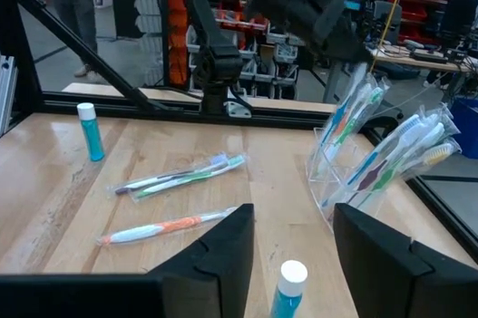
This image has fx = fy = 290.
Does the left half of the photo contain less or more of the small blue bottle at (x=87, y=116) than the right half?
more

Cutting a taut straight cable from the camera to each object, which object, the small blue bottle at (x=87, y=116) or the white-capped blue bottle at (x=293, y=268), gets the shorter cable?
the white-capped blue bottle

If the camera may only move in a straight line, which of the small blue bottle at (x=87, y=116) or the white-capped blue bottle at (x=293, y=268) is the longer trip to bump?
the small blue bottle

